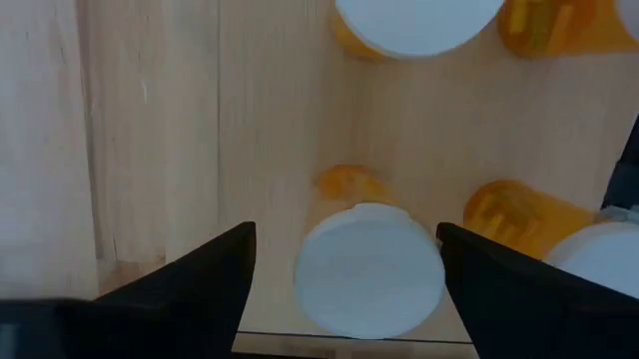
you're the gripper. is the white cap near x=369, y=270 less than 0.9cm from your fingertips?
No.
